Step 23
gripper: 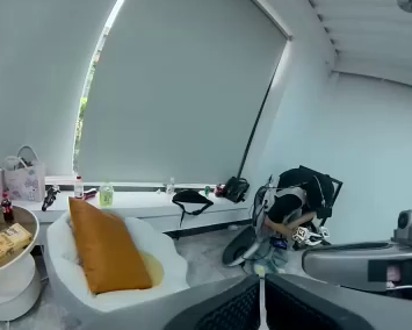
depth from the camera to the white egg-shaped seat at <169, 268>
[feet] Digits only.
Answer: 3.5
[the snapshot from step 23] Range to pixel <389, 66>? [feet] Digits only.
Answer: 4.7
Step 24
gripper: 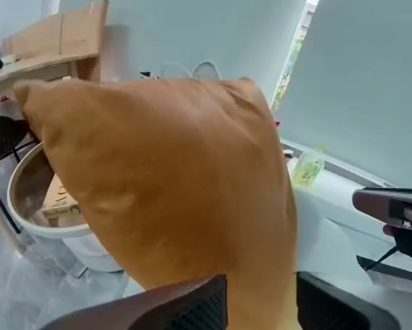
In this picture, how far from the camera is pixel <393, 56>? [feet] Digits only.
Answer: 1.3
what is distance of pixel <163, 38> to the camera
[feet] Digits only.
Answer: 2.8
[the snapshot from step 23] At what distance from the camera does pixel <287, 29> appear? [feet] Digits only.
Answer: 5.7
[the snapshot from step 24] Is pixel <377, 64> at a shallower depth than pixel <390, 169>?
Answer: Yes
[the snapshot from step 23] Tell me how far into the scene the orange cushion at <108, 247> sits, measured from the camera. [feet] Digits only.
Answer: 2.6
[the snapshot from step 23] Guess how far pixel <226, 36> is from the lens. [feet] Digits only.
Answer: 5.0
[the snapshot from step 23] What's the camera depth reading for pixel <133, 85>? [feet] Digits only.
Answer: 4.4
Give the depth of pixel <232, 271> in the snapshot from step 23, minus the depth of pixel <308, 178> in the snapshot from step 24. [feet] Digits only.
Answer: 2.5
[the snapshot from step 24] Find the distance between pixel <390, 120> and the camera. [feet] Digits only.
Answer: 1.6
